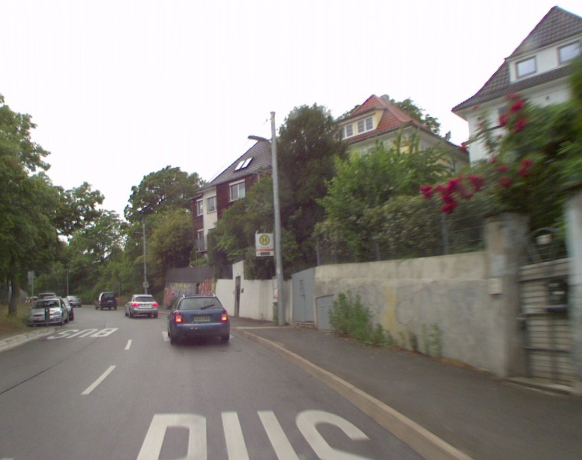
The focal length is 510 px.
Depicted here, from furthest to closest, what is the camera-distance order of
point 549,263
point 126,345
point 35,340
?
1. point 35,340
2. point 126,345
3. point 549,263

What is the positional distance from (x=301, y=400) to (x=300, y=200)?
46.8ft

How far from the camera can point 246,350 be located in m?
12.4

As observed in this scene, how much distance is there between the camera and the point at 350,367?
8.64 m

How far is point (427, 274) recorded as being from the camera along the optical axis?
10385 mm

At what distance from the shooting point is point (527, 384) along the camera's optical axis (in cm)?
727

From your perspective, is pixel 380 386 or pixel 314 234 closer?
pixel 380 386

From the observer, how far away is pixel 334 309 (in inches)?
576

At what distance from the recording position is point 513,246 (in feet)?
26.8

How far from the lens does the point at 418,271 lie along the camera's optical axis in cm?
1075

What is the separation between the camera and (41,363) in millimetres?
10580

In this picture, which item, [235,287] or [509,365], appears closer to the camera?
[509,365]

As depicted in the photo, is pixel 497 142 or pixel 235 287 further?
pixel 235 287

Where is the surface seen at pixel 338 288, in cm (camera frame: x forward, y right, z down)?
(1542, 127, 176)

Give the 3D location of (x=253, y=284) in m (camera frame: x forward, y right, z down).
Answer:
(26.02, -2.07, 2.78)

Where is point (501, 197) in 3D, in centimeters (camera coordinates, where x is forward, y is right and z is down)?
(896, 327, -45)

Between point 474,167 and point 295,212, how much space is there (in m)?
13.3

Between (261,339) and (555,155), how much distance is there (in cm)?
816

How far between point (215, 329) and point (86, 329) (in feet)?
31.4

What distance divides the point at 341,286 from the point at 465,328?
21.0ft

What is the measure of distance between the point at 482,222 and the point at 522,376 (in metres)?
2.34

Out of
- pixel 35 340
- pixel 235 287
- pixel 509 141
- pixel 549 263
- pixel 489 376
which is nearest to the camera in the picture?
pixel 549 263

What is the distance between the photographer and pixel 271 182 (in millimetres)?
24746
